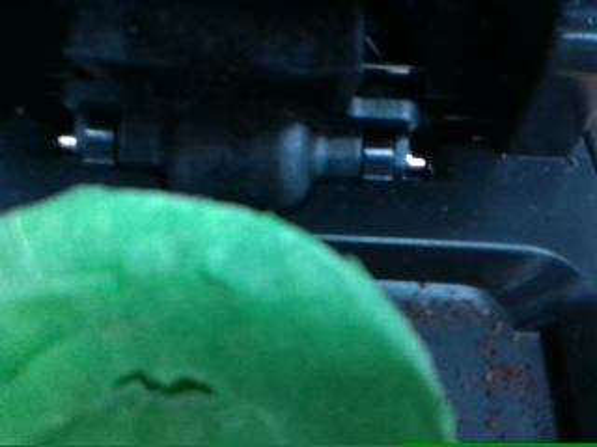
[request] Is the point at 474,172 less than 70 millimetres out from the lens? Reply YES or NO.
[reply] NO
[request] Depth reading at the point at 243,82 in mm? Spell it out.
[reply] sixty-seven millimetres
[request] please estimate depth for the point at 379,73
Use mm. Spell it out.
[reply] one hundred seven millimetres
[request] From this vantage point, how far off is the point at 476,313 in mm? Spell it out.
[reply] eighty-eight millimetres
[request] How far is the point at 560,425 from me, looking through this camera in mm? Spell it out.
[reply] seventy-nine millimetres
[request] Does the gap between the lens and the point at 560,19 exceed 200 millimetres? Reply YES or NO.
[reply] NO
